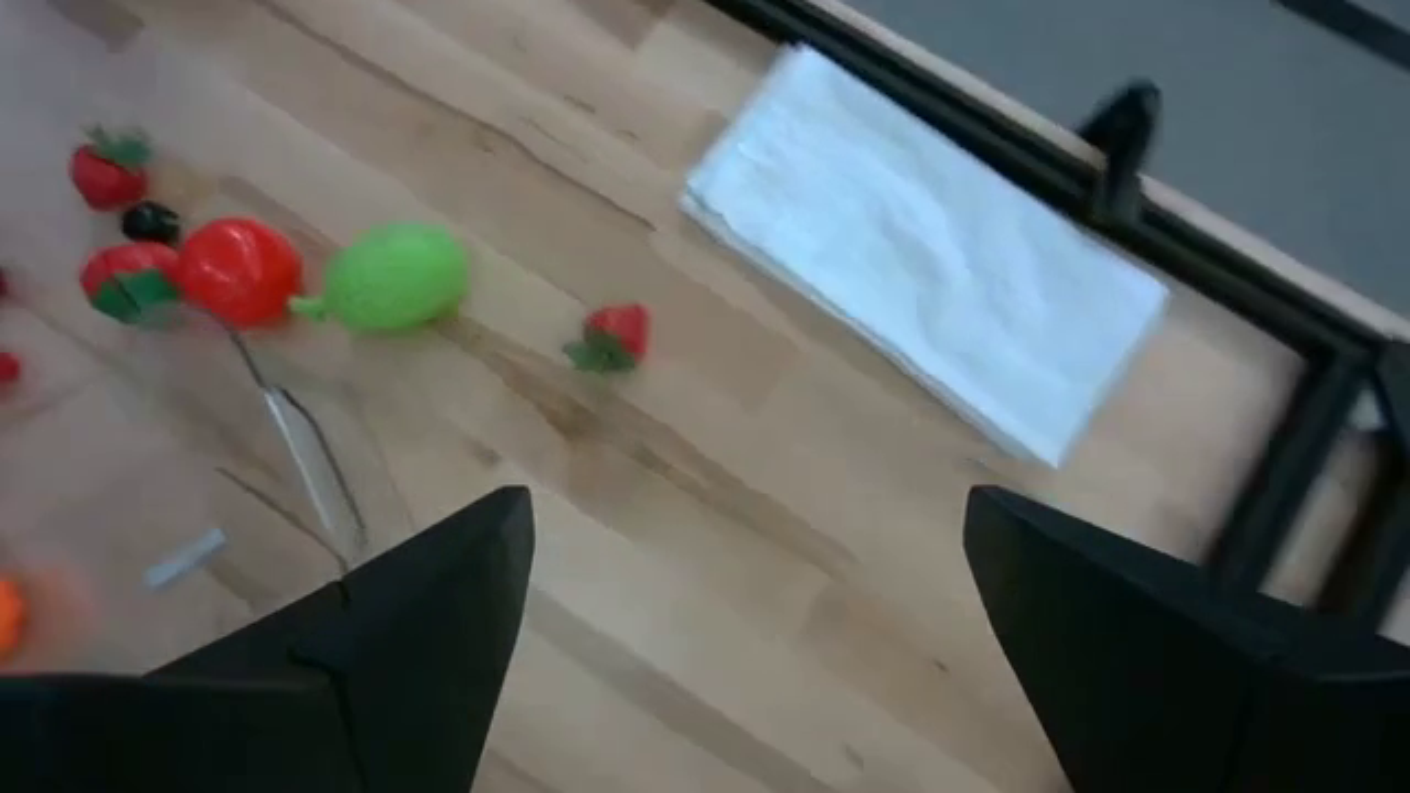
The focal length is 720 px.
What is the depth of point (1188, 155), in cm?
130.2
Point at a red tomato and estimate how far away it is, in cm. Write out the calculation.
Pixel: (236, 274)
Edges: (216, 313), (264, 227)
Size in pixels = √((264 - 216)² + (313 - 227)²) = 98 px
True size ≈ 4.8 cm
Distance from the camera = focal length × true size / size in pixels = 720 × 4.8 / 98 = 35.3 cm
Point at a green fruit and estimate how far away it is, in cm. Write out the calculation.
Pixel: (399, 274)
Edges: (378, 227), (378, 329)
Size in pixels = 329 - 227 = 102 px
True size ≈ 4.8 cm
Distance from the camera = focal length × true size / size in pixels = 720 × 4.8 / 102 = 33.9 cm
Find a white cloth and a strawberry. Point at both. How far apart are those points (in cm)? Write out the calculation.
White cloth: at (1001, 305), depth ≈ 37.1 cm
Strawberry: at (609, 351), depth ≈ 35.1 cm
Difference across the image ≈ 20.2 cm
Depth difference = 37.1 - 35.1 = 2.0 cm
Total distance = √(difference across the image² + depth difference²) = √(20.2² + 2.0²) = 20.3 cm
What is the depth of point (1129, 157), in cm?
35.2
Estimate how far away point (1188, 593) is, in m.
0.074
